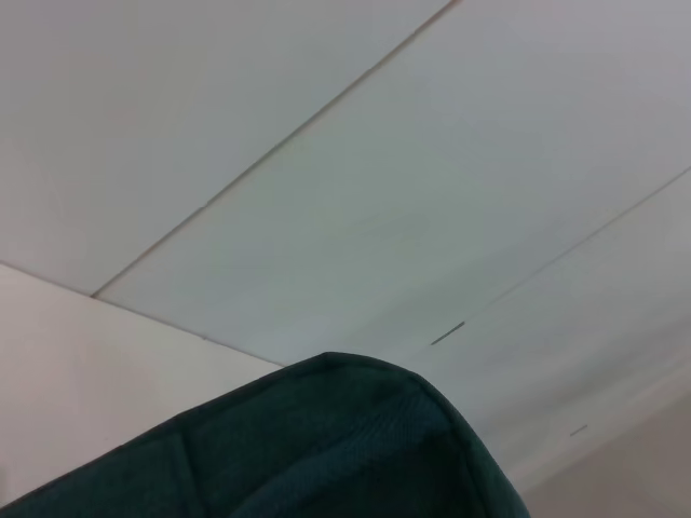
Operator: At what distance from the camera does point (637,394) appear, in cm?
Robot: It's roughly 124.2 centimeters from the lens.
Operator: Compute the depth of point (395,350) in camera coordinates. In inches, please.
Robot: The depth is 26.4 inches.
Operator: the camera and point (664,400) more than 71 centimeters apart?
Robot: yes
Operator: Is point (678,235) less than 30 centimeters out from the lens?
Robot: no
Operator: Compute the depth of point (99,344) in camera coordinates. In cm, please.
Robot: Its depth is about 41.0 centimeters.
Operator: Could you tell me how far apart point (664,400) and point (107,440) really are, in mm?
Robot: Roughly 1347 millimeters in a straight line.
